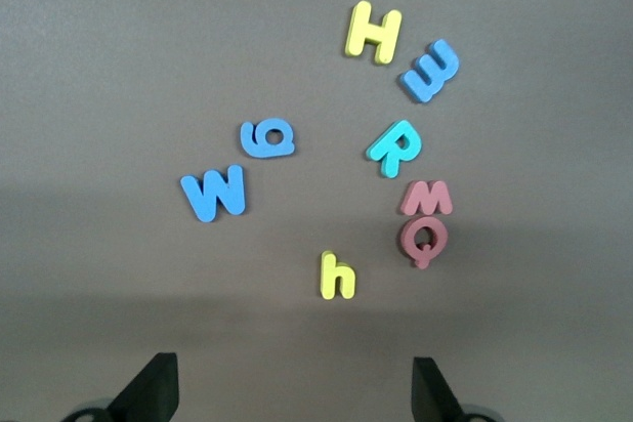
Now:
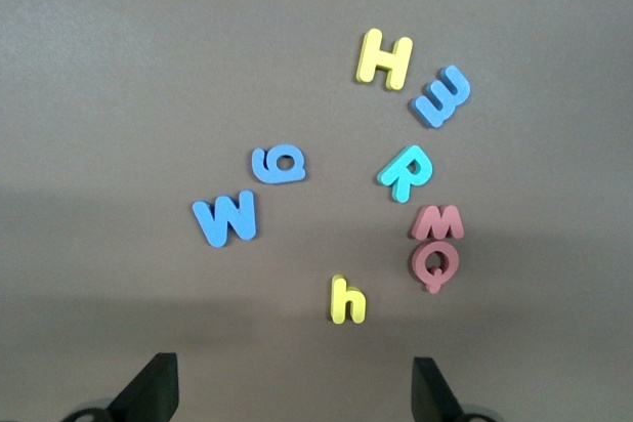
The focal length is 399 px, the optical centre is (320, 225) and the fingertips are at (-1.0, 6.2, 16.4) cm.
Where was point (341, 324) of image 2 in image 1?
[330, 300]
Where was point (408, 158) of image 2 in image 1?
[397, 133]
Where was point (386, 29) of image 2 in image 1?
[375, 1]
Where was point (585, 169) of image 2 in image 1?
[571, 147]
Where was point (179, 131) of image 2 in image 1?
[167, 104]
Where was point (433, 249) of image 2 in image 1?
[422, 225]
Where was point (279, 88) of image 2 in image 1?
[267, 61]
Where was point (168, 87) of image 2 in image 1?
[155, 59]
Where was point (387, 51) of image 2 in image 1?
[376, 24]
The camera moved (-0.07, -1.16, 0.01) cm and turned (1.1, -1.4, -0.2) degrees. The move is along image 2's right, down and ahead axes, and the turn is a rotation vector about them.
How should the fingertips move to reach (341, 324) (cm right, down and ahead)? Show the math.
In image 1: (330, 300)
Lens distortion: small
Corrected for the turn = (330, 300) rotated by (-1.1, 1.4, 0.2) degrees = (340, 308)
Shift in y = 308 - 324 = -16 px
Pixels from centre = 308 - 225 = 83 px
Depth = (focal length × move down - pixels from centre × move ahead) / shift = (399 × (-1.16) - 83 × 0.01) / (-16) = (-462.84 - 0.83) / (-16) = -463.67 / (-16) = 29.0 cm
Right of the camera = (x - centre x) × depth / focal length = (341 - 320) × 29.0 / 399 = 1.5 cm
Down from the camera = (y - centre y) × depth / focal length = (324 - 225) × 29.0 / 399 = 7.2 cm
From the fingertips = (right, down, depth) - fingertips = (1.5, 7.2, 29.0) - (-1.0, 6.2, 16.4) = (2.5, 1.0, 12.6) cm
Is that point where the fingertips would close? no
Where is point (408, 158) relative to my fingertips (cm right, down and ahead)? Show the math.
In image 1: (397, 133)
Lens distortion: small
Corrected for the turn = (397, 133) rotated by (-1.1, 1.4, 0.2) degrees = (407, 141)
Shift in y = 141 - 158 = -17 px
Pixels from centre = 141 - 225 = -84 px
Depth = (focal length × move down - pixels from centre × move ahead) / shift = (399 × (-1.16) - (-84) × 0.01) / (-17) = (-462.84 - (-0.84)) / (-17) = -462 / (-17) = 27.2 cm
Right of the camera = (x - centre x) × depth / focal length = (408 - 320) × 27.2 / 399 = 6.0 cm
Down from the camera = (y - centre y) × depth / focal length = (158 - 225) × 27.2 / 399 = -4.6 cm
From the fingertips = (right, down, depth) - fingertips = (6.0, -4.6, 27.2) - (-1.0, 6.2, 16.4) = (7.0, -10.8, 10.8) cm
Is that point where the fingertips would close? no
